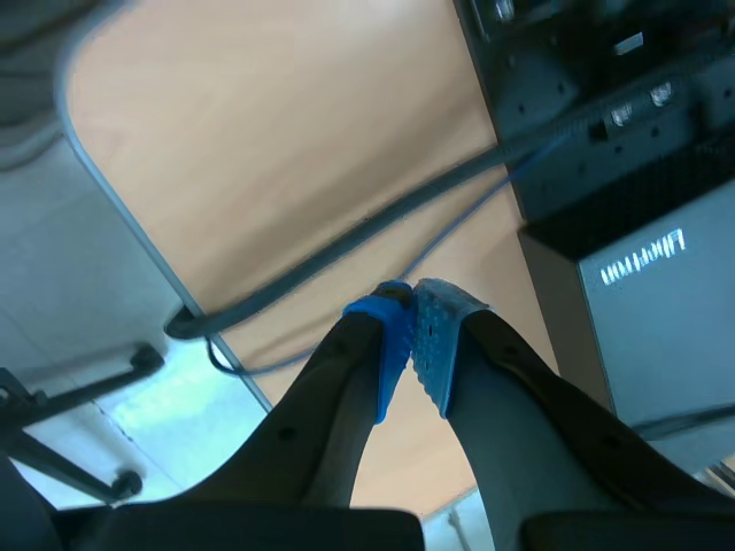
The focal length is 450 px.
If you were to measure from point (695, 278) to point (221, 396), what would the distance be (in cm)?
115.7

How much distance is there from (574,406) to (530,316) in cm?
31.9

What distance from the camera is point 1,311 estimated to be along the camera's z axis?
3.371 ft

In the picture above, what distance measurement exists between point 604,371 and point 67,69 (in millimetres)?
384

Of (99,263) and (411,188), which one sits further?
(99,263)

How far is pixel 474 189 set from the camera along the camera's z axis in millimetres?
323

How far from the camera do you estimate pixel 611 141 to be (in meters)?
0.32

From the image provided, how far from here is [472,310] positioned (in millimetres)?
107

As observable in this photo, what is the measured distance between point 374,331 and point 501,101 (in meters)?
0.25

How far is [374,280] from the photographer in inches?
13.34

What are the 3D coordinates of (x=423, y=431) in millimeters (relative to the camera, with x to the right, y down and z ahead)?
(47, 133, 408)

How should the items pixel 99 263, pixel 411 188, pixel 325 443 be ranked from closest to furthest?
pixel 325 443, pixel 411 188, pixel 99 263

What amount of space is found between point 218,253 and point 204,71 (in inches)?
4.49

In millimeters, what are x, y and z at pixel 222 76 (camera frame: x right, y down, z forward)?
(-89, -125, 269)

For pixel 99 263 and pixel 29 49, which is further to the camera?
pixel 99 263

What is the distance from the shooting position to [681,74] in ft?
0.77

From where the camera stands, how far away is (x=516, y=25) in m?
0.27

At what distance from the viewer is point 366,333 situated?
9.9cm

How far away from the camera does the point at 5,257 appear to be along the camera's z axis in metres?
0.98

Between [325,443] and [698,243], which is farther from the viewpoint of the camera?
[698,243]

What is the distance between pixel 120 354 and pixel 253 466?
4.043ft

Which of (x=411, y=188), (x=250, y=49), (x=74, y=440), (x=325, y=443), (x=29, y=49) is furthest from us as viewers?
(x=74, y=440)

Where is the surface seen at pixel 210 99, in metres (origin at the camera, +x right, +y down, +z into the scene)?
(-0.097, -0.112, 0.272)
